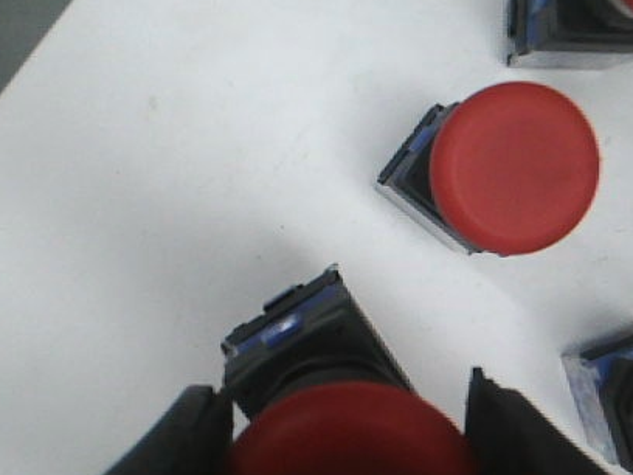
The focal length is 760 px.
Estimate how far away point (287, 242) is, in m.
0.240
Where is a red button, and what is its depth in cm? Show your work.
Position in the image: (514, 157)
Endpoints: (454, 228), (575, 107)
Apparent size = √((575 − 454)² + (228 − 107)²) = 171 px
Actual size ≈ 3.8 cm
Distance = focal length × actual size / apparent size = 760 × 3.8 / 171 = 16.9 cm
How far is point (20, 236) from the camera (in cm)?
23.0
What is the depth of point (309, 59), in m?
0.237
